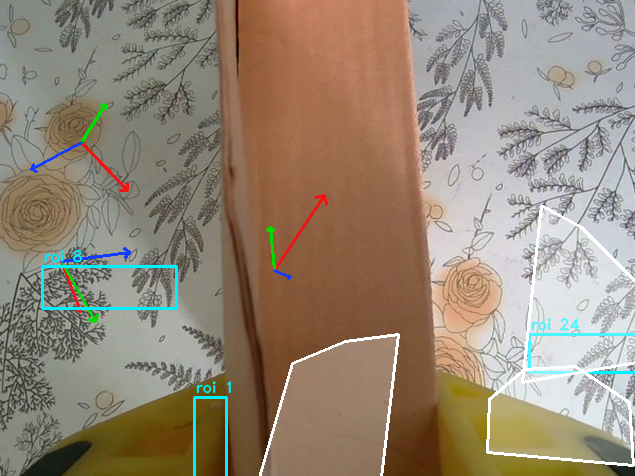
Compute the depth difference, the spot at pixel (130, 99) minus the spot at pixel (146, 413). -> 12.9 centimeters.
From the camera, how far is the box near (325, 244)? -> 7.6 centimeters.
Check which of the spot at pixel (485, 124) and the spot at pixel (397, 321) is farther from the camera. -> The spot at pixel (485, 124).
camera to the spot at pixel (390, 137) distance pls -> 8.2 centimeters.
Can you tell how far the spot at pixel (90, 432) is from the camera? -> 6.8 centimeters.
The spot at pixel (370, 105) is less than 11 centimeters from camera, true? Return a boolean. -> True
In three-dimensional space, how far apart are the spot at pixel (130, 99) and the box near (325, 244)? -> 17.1 centimeters.
